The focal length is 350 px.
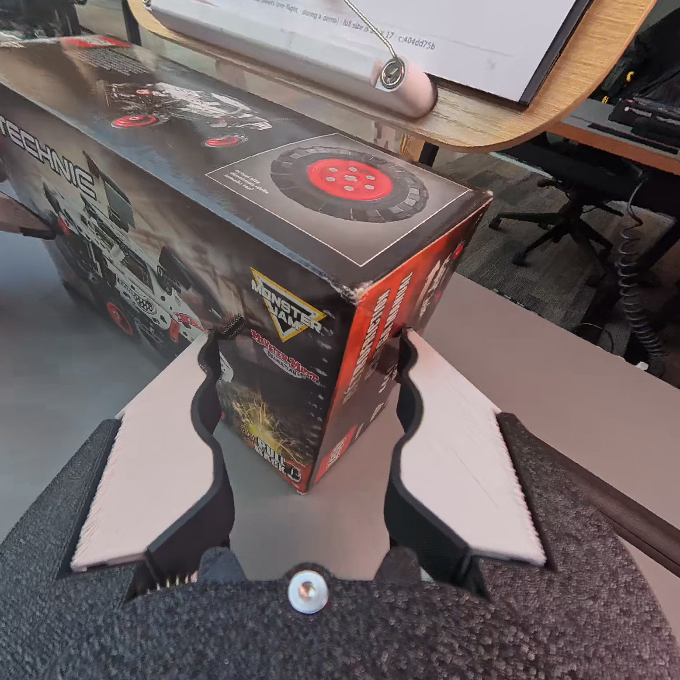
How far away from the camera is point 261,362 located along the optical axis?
0.432ft

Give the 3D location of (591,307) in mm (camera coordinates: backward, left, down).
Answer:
(-1693, -1115, -135)

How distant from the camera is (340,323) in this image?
95 millimetres

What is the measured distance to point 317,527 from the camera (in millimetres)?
176

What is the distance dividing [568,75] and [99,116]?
0.19 metres

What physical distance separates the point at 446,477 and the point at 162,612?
0.06m

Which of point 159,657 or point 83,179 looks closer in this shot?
point 159,657

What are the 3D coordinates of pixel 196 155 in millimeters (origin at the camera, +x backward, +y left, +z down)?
(-126, 51, -64)

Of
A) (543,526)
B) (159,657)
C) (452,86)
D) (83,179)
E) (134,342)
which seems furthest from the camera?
(134,342)

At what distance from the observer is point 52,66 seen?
0.16 metres

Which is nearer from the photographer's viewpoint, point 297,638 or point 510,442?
point 297,638

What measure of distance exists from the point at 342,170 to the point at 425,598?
0.437 ft

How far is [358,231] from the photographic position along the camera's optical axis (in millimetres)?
108

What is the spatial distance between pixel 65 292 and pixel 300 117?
22.3cm

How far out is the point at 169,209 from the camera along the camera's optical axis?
116 millimetres

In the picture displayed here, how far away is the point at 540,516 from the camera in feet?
0.22

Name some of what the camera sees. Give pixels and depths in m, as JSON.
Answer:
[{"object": "box", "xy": [164, 137], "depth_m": 0.131}, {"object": "black strip", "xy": [664, 550], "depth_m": 0.208}]

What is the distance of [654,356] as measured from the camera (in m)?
1.40
